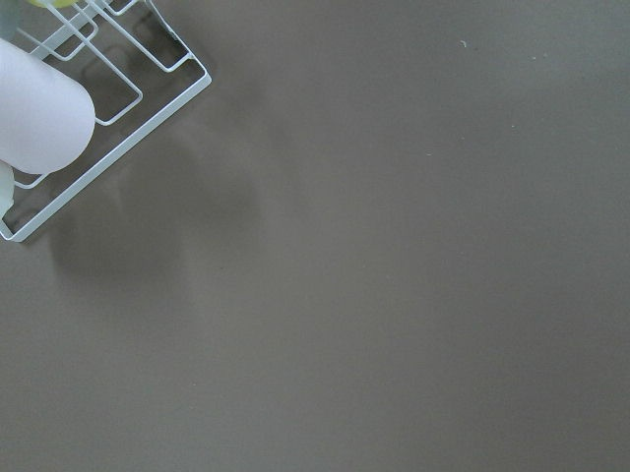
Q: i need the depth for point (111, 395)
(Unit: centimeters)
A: 38.3
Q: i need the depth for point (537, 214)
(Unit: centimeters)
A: 37.6
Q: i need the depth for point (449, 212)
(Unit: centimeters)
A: 38.1
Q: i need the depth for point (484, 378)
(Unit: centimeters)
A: 36.3
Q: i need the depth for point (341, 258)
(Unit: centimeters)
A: 38.3
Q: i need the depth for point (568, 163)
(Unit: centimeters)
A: 37.9
